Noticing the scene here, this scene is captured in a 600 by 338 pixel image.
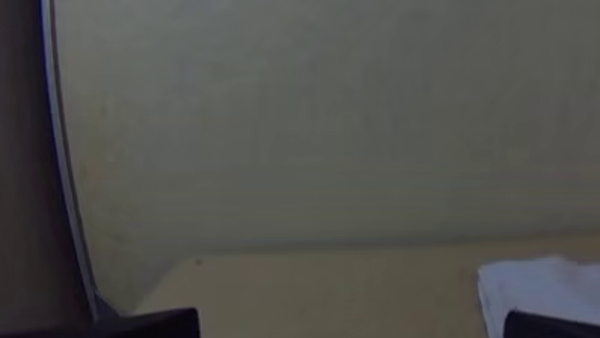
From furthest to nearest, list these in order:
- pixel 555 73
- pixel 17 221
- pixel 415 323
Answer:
pixel 17 221 > pixel 555 73 > pixel 415 323

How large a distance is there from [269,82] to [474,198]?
0.260 m

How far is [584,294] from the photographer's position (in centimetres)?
36.5

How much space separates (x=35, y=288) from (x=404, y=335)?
49.0 centimetres

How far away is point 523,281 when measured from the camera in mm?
403

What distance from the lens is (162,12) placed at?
0.573 metres

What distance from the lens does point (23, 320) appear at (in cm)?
57.1

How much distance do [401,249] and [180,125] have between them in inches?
11.33

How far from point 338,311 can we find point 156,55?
367 mm

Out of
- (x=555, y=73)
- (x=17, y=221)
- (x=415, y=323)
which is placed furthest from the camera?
(x=17, y=221)

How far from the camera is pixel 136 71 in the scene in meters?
0.593

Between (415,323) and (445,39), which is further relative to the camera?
(445,39)

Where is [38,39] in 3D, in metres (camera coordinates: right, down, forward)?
(-0.344, -0.169, 0.606)

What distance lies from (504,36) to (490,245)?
22.2cm

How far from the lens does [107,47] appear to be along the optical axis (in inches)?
23.35

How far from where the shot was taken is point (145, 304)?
0.462m

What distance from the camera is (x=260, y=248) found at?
61.2cm

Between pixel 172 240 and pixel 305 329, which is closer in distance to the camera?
pixel 305 329

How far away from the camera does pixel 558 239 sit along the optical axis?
501 millimetres

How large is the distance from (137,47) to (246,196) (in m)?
0.220

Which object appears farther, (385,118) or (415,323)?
(385,118)

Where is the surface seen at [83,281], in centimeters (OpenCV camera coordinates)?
(-29.9, 15.0, 66.1)

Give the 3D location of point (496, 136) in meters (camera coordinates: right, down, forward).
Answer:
(0.212, -0.036, 0.538)
